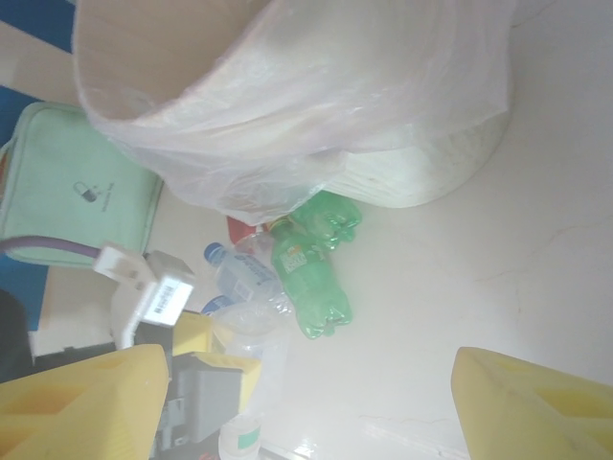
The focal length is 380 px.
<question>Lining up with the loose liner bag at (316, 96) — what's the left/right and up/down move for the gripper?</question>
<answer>0.3 cm right and 5.0 cm up, then it's aligned.</answer>
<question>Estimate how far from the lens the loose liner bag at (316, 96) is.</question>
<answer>17.2 cm from the camera.</answer>
